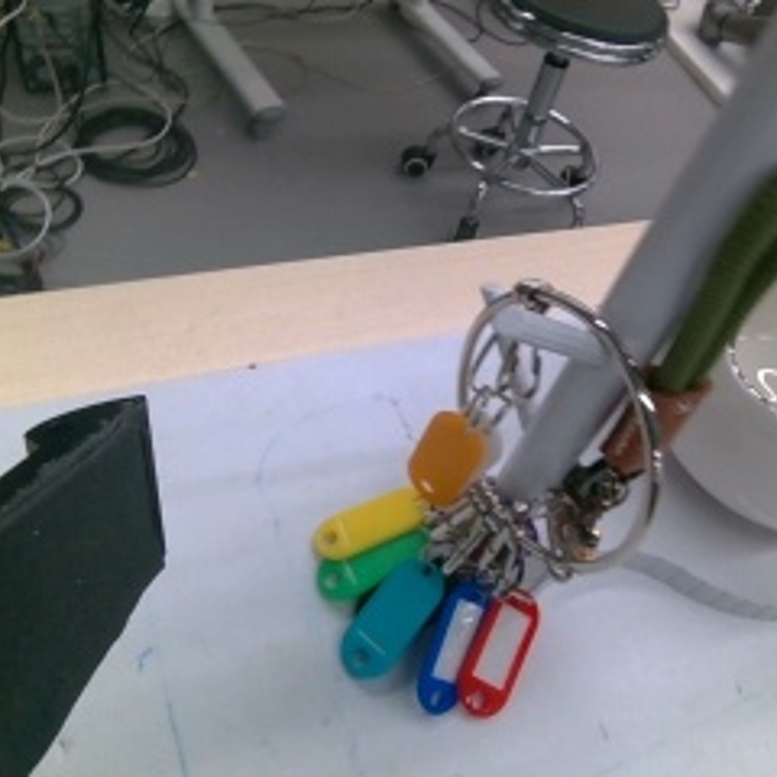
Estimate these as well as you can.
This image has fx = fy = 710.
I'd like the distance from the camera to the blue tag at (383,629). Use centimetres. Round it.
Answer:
26 centimetres.
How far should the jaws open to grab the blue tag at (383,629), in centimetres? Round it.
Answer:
2 centimetres.
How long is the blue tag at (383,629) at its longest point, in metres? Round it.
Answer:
0.05 metres.
